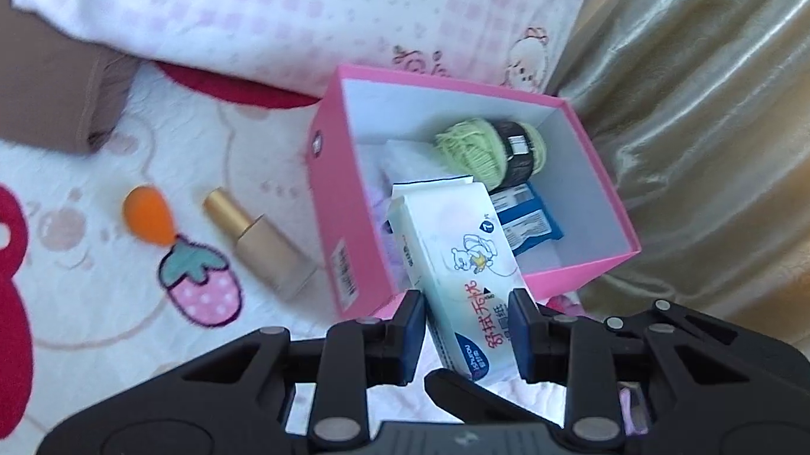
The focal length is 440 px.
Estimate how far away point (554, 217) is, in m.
0.520
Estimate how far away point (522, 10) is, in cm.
51.8
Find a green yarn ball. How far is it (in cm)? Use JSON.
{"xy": [490, 146], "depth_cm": 44.8}
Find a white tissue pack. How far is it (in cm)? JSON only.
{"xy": [453, 265], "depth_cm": 15.4}
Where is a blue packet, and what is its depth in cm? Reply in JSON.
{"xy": [528, 218], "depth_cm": 49.0}
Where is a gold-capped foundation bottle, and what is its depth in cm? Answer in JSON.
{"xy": [259, 247], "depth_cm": 31.9}
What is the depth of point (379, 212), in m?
0.405
